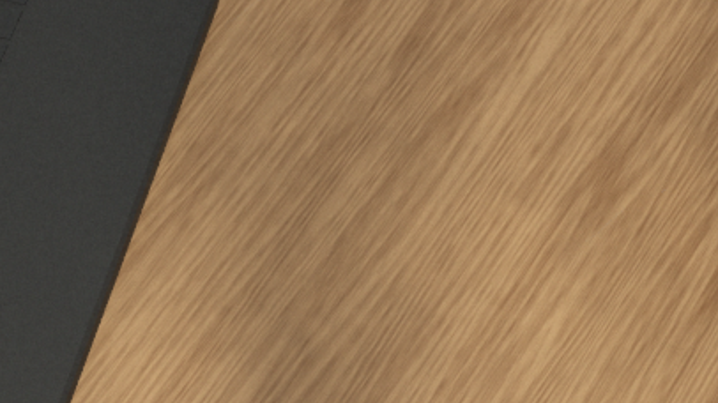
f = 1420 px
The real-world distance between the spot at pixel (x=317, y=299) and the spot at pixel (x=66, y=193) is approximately 120 millimeters.
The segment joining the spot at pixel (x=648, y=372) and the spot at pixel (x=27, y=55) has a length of 312 millimeters.
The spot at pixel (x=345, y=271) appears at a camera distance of 622 millimeters.
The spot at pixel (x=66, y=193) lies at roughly 624 millimeters from the camera.
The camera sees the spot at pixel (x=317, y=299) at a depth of 617 millimeters.
